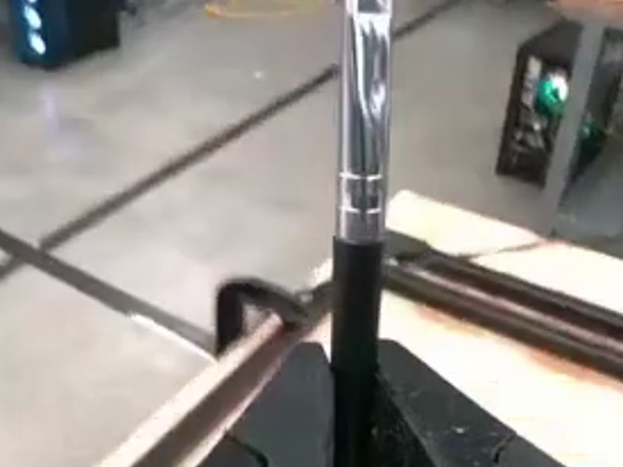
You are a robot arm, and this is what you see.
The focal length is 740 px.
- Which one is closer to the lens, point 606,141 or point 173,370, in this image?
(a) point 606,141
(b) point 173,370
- b
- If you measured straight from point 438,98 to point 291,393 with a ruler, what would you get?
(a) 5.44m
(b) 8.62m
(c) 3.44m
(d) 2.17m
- c
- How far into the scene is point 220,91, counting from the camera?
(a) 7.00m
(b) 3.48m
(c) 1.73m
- b
